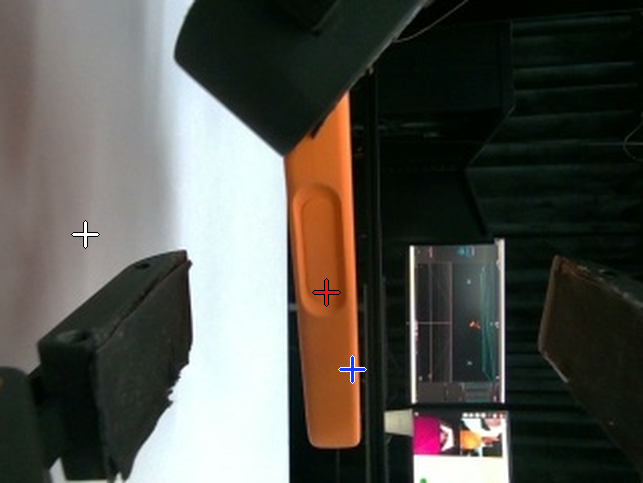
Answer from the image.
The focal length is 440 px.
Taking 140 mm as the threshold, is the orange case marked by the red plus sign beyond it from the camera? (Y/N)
N.
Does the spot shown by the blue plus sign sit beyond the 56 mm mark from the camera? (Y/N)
Y.
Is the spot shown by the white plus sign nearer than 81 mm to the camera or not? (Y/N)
N.
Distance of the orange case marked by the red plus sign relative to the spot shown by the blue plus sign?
18 mm.
